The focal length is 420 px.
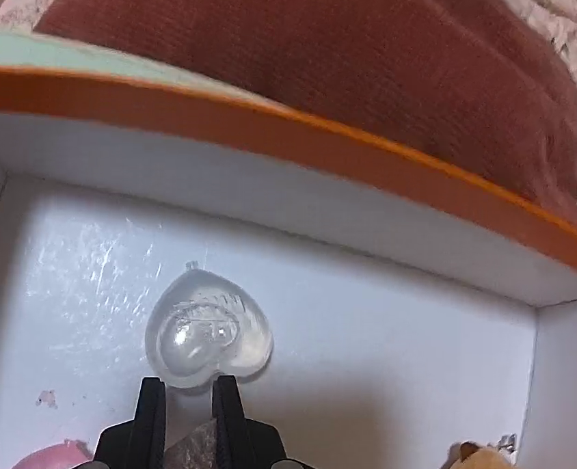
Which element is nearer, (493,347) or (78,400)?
(78,400)

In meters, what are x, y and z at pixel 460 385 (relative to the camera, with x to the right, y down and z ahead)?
(0.074, 0.058, 0.156)

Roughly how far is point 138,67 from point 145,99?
0.280 feet

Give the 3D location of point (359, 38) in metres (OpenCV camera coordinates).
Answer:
(0.034, -0.084, 0.168)

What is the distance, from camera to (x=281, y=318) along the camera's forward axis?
0.14 m

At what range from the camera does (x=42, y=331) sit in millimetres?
120

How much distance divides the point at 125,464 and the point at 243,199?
0.09 metres

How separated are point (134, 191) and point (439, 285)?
12.4 centimetres

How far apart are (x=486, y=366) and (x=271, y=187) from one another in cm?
12.0

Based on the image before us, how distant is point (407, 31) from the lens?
171mm

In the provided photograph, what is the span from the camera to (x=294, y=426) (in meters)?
0.13

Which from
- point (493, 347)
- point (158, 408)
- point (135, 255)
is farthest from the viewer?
point (493, 347)

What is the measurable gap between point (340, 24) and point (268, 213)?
9.4cm

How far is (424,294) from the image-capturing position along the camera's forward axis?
163 millimetres

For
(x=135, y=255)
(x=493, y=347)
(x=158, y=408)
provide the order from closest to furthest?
(x=158, y=408)
(x=135, y=255)
(x=493, y=347)

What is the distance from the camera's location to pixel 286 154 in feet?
0.35

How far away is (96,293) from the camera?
0.13m

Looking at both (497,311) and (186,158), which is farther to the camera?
(497,311)

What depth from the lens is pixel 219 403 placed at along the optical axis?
10.6cm

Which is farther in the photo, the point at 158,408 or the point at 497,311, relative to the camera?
the point at 497,311

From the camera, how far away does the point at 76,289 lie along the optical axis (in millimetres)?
127

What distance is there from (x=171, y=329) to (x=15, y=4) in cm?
33.5

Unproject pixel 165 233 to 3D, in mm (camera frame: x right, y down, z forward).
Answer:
(-42, -1, 140)
